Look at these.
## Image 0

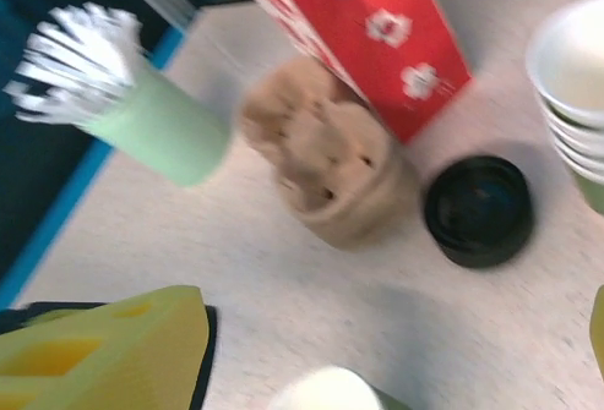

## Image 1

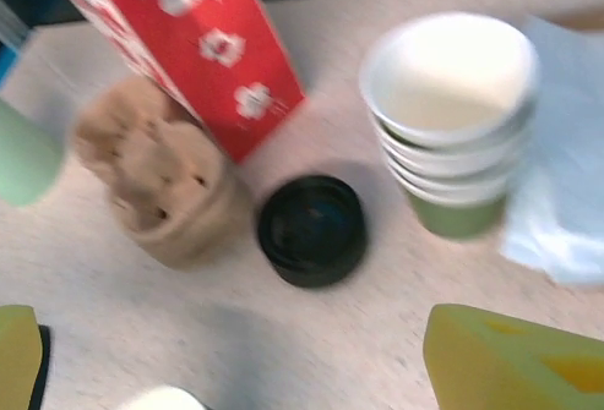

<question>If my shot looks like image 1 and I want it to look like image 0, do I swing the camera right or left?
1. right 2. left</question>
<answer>2</answer>
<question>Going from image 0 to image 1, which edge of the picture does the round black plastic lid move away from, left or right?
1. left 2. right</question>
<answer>2</answer>
